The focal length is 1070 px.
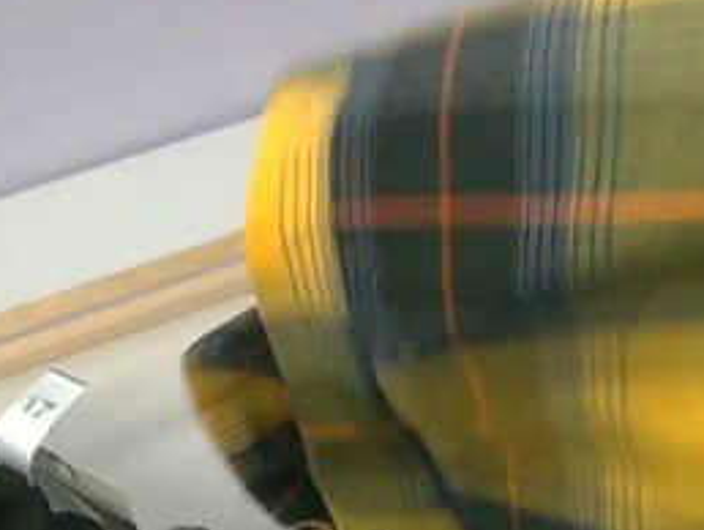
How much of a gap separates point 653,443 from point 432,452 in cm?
5.6

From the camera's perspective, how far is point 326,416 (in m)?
0.274

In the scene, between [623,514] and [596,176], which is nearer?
[596,176]

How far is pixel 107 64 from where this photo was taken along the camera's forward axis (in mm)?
668

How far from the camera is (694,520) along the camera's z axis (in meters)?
0.241

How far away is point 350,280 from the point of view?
0.244 metres

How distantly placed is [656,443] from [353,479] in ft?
0.278

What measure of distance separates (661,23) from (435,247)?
2.48 inches

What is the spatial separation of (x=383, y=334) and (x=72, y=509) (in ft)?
0.408

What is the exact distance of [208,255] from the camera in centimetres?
61.5

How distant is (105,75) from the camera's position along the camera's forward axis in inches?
26.50

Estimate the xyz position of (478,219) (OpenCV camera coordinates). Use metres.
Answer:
(0.026, -0.009, 0.226)

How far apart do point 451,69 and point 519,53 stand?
0.015 meters

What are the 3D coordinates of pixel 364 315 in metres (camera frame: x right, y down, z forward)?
(0.003, 0.012, 0.247)

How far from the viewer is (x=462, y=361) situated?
0.244 metres

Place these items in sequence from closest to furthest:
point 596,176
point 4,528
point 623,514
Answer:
1. point 596,176
2. point 623,514
3. point 4,528

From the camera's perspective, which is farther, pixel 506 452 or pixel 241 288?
pixel 241 288

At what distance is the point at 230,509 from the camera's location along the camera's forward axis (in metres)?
0.535

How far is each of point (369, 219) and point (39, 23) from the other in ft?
1.478

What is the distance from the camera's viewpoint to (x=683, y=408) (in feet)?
0.758

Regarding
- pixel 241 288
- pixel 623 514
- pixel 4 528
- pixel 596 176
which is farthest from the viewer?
pixel 241 288

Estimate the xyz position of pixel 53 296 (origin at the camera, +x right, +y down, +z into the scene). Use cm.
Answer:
(-16.4, 1.8, 58.8)

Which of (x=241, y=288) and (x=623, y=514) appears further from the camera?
(x=241, y=288)
